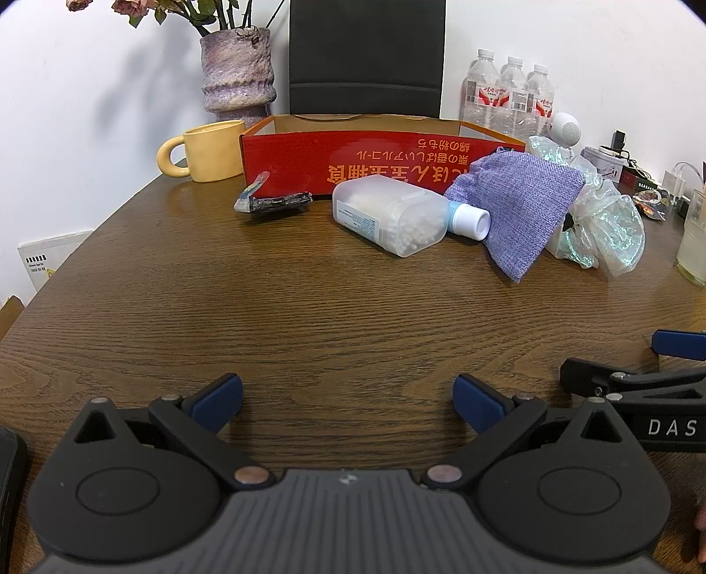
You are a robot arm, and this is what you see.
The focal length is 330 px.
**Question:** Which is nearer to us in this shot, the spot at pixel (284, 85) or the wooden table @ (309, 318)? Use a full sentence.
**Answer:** Out of the spot at pixel (284, 85) and the wooden table @ (309, 318), closest to the camera is the wooden table @ (309, 318).

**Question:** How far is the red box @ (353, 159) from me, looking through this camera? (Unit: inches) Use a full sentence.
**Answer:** The red box @ (353, 159) is at a depth of 12.3 in.

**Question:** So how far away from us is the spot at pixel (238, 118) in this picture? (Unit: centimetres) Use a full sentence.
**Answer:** Measured from the camera, the spot at pixel (238, 118) is 47.8 cm away.

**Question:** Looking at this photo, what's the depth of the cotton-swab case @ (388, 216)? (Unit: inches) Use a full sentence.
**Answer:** In this image, the depth of the cotton-swab case @ (388, 216) is roughly 9.3 in.

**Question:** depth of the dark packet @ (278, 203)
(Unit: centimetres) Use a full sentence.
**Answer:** Along the camera's viewing axis, the dark packet @ (278, 203) is 28.9 cm out.

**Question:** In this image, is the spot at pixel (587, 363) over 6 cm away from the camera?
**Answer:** yes

